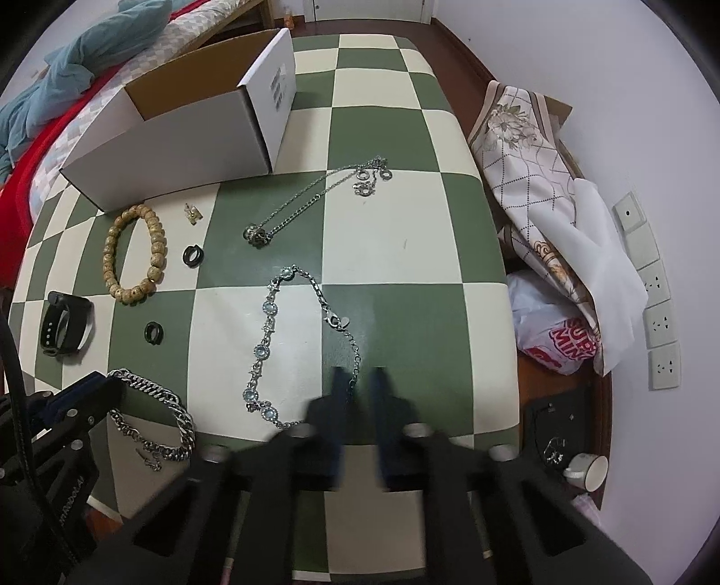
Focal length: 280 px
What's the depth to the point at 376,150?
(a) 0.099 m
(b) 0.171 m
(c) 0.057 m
b
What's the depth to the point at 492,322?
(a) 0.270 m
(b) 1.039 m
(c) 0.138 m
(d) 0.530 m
c
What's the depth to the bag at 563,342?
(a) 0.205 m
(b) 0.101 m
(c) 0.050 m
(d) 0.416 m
d
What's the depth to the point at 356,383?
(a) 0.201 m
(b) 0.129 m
b
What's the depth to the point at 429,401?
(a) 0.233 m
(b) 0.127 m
b
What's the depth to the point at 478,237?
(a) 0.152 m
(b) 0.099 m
a
